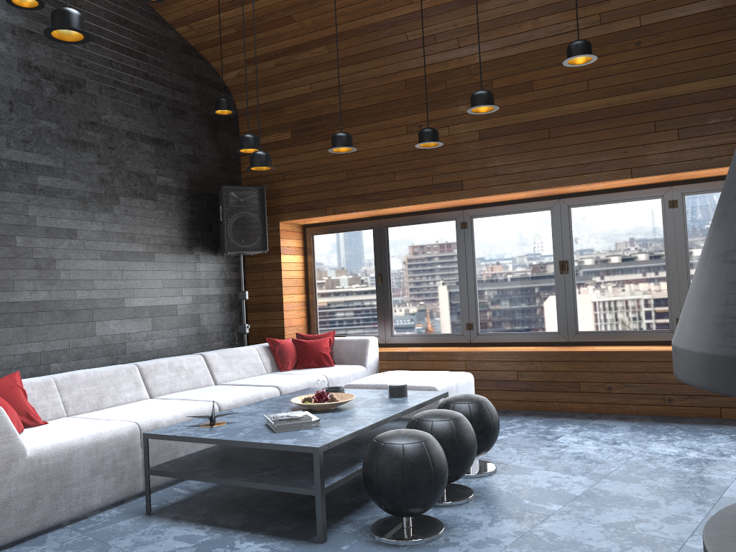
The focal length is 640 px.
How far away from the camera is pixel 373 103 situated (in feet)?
21.1

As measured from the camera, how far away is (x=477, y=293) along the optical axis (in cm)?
641

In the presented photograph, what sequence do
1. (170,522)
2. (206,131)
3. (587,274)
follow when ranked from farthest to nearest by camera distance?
(206,131) > (587,274) > (170,522)

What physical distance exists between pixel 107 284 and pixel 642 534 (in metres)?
4.57

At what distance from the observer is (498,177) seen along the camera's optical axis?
19.1 feet

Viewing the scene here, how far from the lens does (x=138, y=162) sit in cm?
595

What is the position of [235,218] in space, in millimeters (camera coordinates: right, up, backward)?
(-1350, 576, -6488)

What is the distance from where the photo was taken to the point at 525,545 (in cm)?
273

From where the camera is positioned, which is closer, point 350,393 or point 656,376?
point 350,393

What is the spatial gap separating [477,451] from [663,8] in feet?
12.8

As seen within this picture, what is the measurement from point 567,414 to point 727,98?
112 inches

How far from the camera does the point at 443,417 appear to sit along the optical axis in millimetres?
3341

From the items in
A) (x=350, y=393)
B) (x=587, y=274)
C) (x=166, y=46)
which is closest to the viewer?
(x=350, y=393)

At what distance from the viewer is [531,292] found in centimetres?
615

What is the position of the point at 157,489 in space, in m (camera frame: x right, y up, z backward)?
(-1.27, -1.29, -3.84)

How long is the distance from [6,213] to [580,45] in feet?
13.9

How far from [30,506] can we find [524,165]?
453 centimetres

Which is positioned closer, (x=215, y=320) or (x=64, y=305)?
(x=64, y=305)

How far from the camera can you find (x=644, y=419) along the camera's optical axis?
509cm

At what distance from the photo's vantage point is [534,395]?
5.66 metres

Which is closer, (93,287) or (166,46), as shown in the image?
(93,287)

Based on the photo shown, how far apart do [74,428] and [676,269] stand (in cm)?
484

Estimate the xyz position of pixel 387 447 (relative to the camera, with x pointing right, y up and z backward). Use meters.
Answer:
(0.09, -0.78, -2.86)
